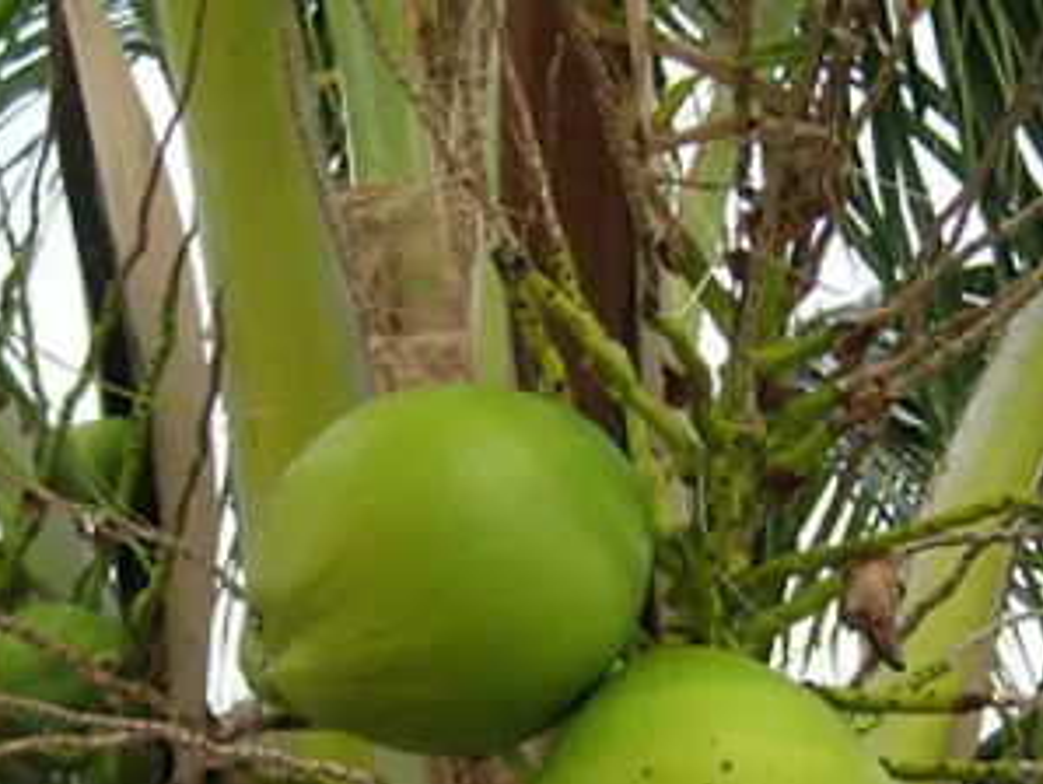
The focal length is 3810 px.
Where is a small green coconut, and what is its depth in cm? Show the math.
Location: (446, 572)
Opposite edges: (243, 659), (638, 488)
Size in pixels = sqrt((638 - 243)**2 + (659 - 488)**2) = 430 px
True size ~ 21.0 cm
Distance from the camera = focal length * true size / size in pixels = 3810 * 21.0 / 430 = 186.1 cm
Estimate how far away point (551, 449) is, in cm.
187.5
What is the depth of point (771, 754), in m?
1.793
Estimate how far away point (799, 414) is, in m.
1.918
